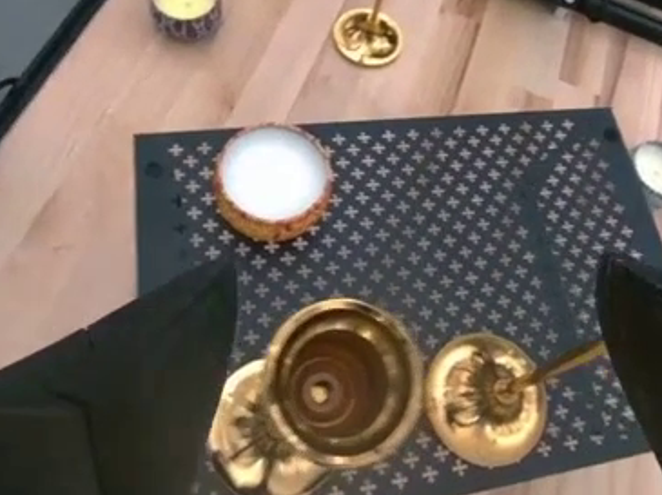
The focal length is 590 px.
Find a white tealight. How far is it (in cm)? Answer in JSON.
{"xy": [272, 164], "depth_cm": 31.2}
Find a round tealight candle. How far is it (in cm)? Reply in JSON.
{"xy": [659, 164], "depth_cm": 53.7}
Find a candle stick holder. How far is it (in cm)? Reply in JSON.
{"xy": [365, 31], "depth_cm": 56.8}
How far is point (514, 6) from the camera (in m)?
0.631
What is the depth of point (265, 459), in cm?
27.2
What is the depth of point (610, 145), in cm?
40.2
